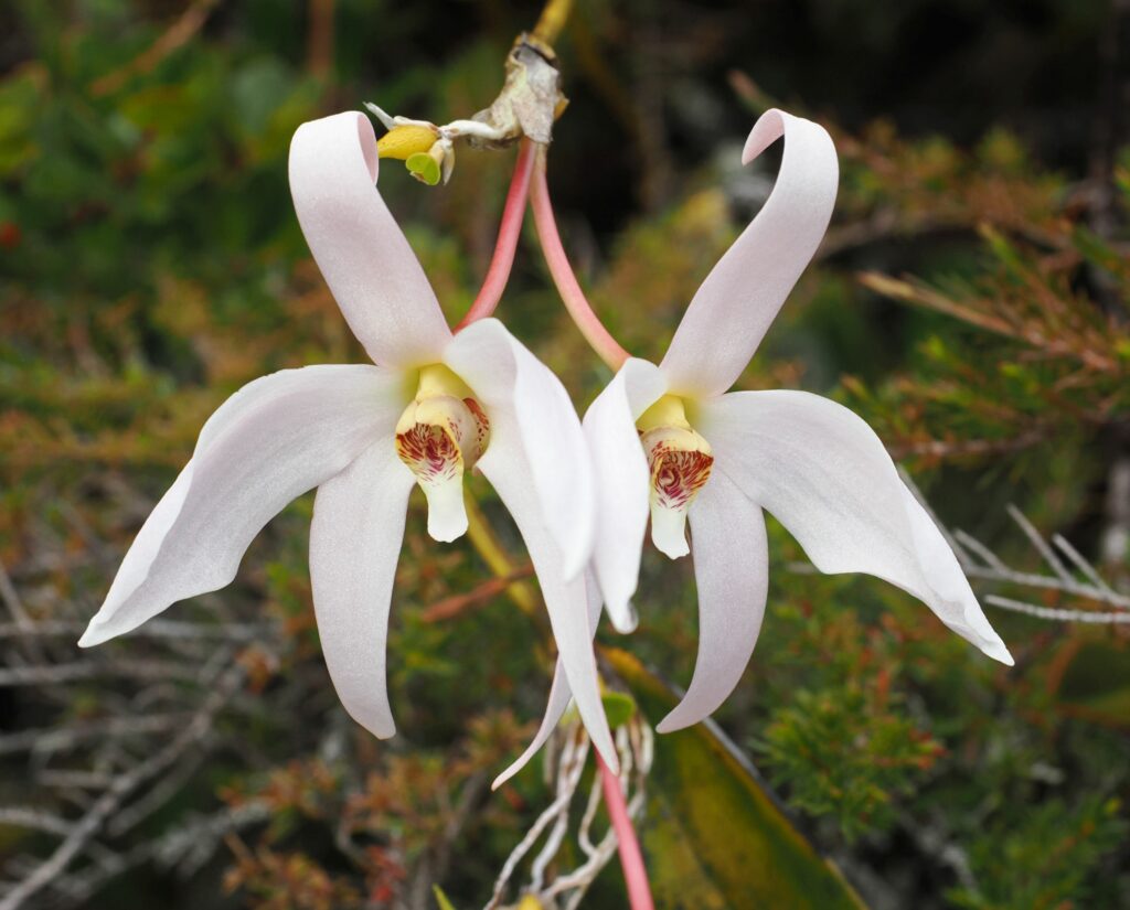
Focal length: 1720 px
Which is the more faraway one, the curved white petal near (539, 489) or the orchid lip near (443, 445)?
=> It's the orchid lip.
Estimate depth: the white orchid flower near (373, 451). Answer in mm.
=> The white orchid flower near (373, 451) sits about 204 mm away.
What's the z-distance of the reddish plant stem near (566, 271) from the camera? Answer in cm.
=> Close to 19.8 cm.
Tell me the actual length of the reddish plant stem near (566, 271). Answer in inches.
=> Maybe 1.1 in.
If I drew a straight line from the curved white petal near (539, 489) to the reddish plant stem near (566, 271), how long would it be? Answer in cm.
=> They're about 3.9 cm apart.
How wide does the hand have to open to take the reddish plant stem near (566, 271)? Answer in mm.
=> I'd say 2 mm.
